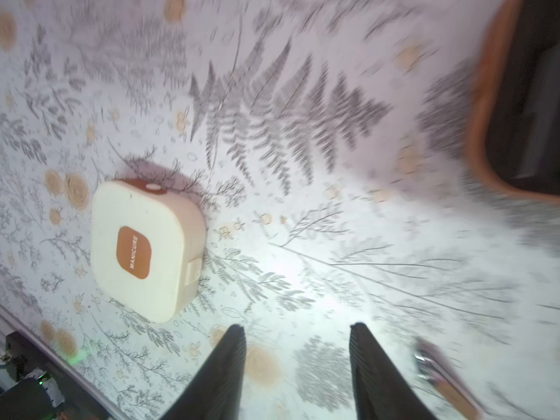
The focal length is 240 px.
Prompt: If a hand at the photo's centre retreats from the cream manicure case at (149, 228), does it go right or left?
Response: Right.

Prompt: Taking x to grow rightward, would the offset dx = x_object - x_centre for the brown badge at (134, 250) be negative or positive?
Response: Negative.

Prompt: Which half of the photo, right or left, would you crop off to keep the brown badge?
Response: Right.

